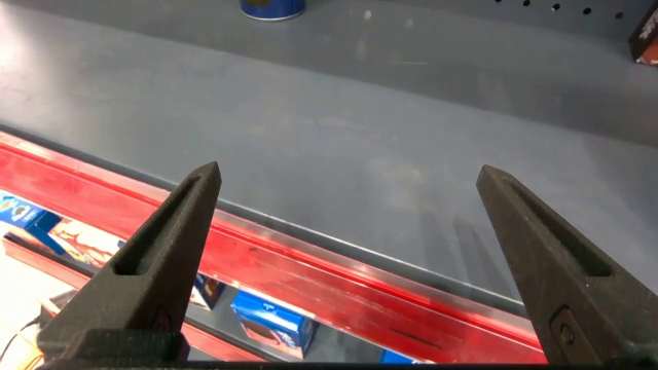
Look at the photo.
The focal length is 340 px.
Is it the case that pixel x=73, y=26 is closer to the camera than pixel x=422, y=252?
nope
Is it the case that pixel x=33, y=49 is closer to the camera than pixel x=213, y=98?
nope
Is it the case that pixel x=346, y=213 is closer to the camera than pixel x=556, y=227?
nope
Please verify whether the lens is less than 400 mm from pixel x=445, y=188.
yep
